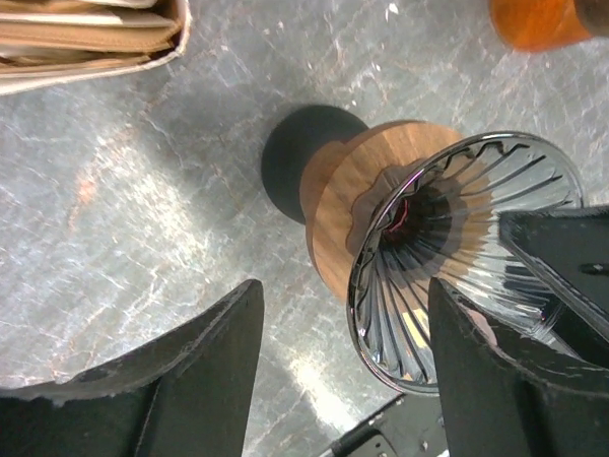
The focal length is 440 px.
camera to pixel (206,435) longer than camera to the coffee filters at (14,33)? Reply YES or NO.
NO.
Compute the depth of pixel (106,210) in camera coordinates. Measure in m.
It's 0.310 m away.
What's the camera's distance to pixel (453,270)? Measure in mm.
I'd say 216 mm.
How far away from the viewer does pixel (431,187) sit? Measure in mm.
202 mm.
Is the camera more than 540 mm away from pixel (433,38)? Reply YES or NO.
NO.
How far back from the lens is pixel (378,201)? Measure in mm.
188 mm, roughly.
